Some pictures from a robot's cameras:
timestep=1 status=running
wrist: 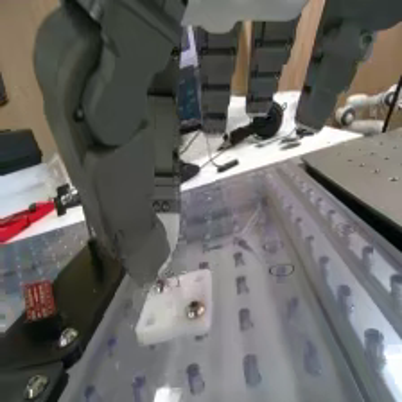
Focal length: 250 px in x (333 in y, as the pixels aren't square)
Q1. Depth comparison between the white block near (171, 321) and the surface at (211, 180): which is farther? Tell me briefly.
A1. Farther: the surface at (211, 180)

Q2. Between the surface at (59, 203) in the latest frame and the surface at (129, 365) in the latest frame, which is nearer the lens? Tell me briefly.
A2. It's the surface at (129, 365) in the latest frame.

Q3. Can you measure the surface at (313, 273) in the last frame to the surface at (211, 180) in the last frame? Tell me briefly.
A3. They're about 52.4 cm apart.

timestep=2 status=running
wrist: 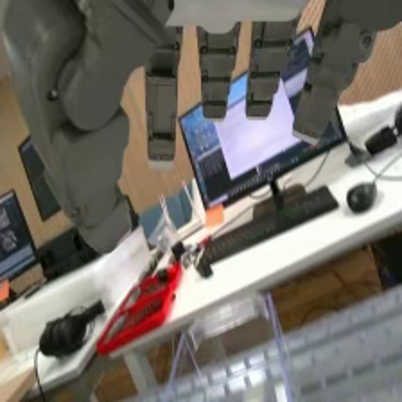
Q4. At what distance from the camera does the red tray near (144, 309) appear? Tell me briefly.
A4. Roughly 71.4 cm from the viewpoint.

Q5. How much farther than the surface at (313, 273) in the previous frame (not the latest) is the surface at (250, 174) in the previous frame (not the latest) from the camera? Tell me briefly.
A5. Approximately 19.8 cm.

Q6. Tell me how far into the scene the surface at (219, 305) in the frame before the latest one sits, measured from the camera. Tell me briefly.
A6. Looks like 13.8 cm.

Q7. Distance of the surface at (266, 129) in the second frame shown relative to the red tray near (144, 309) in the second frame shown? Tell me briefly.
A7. Around 61.9 cm, point to point.

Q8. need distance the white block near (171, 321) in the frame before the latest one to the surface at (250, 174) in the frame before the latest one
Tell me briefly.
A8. roughly 23.6 cm

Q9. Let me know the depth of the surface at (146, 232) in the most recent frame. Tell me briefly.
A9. Estimated at 282.8 cm.

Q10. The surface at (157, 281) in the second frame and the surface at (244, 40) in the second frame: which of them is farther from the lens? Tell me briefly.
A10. The surface at (244, 40) in the second frame is farther.

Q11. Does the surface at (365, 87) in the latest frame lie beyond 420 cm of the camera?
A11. No.

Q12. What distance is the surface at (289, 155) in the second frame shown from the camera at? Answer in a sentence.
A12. The camera is 87.7 cm from the surface at (289, 155) in the second frame shown.

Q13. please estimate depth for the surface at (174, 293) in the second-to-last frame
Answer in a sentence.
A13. The camera is 14.5 cm from the surface at (174, 293) in the second-to-last frame.

